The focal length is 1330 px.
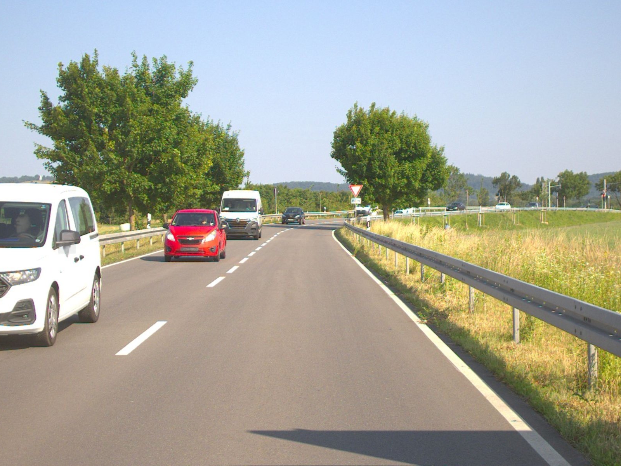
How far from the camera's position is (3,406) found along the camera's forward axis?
1027 cm

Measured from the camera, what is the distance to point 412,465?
793cm

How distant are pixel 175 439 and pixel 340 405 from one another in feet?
6.42

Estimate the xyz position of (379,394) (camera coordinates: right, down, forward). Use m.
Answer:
(0.56, 1.32, 10.93)

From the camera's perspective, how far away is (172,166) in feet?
226

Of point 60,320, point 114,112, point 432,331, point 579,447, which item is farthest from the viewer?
point 114,112

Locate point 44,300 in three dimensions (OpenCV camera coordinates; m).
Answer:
(-2.94, 0.74, 14.75)

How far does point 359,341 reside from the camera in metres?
15.4

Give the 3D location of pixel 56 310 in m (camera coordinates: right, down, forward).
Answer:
(-2.84, 0.85, 14.85)

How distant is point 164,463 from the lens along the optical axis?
8.02 m

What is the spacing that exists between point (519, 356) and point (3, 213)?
712 centimetres

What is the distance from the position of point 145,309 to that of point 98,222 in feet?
9.05

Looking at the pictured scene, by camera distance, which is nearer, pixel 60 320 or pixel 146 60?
pixel 60 320

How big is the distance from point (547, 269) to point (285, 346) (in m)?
8.56

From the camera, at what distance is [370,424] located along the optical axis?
9425 millimetres

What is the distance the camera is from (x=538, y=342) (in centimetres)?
1461

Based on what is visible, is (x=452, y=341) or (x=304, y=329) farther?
(x=304, y=329)

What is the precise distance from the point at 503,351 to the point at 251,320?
527cm

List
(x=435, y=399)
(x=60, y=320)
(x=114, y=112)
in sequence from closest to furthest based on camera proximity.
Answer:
1. (x=435, y=399)
2. (x=60, y=320)
3. (x=114, y=112)

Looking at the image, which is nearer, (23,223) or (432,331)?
(432,331)

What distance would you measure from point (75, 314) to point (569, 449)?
8.02 m

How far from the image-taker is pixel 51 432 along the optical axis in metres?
9.10

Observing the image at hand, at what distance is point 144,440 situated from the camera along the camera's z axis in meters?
8.73
